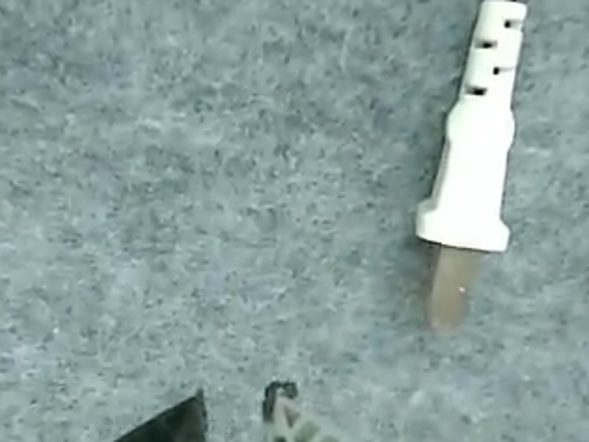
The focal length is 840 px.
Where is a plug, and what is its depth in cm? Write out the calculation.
Position in the image: (459, 221)
Opposite edges: (455, 325), (479, 10)
Apparent size = sqrt((479 - 455)^2 + (325 - 10)^2) = 316 px
Physical size: about 5.0 cm
Depth = focal length * physical size / apparent size = 840 * 5.0 / 316 = 13.3 cm
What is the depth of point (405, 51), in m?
0.142
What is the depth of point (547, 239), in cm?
15.4
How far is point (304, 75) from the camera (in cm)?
14.5
